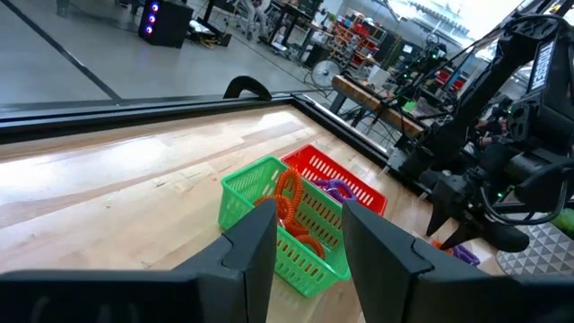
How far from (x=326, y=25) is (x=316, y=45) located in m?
0.263

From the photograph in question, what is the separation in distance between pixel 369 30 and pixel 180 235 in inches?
149.66

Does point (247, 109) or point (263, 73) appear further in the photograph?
point (263, 73)

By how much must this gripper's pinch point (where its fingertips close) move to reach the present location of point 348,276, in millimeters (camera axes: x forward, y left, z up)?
(148, -42, -81)

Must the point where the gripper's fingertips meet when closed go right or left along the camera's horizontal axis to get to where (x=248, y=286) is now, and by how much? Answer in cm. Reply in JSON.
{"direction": "left", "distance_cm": 1.8}

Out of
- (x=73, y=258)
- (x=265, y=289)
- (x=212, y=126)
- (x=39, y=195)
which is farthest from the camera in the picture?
(x=212, y=126)

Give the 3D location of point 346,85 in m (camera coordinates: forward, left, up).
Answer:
(1.483, -0.292, 0.402)

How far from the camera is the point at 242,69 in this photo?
12.157 feet

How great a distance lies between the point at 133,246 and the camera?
0.809ft

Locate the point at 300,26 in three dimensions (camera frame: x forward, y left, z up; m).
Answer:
(3.845, -0.140, 1.833)

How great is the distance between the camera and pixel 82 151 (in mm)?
305

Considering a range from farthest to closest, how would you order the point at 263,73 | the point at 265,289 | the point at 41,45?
the point at 263,73 → the point at 41,45 → the point at 265,289

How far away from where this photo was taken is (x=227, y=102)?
1.902 feet

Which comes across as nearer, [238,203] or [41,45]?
[238,203]

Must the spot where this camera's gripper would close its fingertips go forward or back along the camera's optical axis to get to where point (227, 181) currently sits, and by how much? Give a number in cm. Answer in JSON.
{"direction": "forward", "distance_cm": 18.2}

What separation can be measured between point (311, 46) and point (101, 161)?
3952mm

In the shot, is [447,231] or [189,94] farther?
[189,94]

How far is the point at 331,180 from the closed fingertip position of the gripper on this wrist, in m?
0.313

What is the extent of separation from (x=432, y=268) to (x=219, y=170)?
36.1 cm

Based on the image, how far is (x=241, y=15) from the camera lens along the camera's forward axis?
3.943 metres

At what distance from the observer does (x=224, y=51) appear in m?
3.938

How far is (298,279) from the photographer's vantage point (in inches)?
11.07

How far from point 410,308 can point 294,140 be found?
1.838 ft

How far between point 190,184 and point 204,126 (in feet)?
0.511

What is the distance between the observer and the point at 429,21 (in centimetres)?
360.6

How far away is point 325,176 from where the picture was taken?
1.507 feet

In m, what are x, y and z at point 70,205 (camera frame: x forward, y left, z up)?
(0.249, 0.190, -0.035)
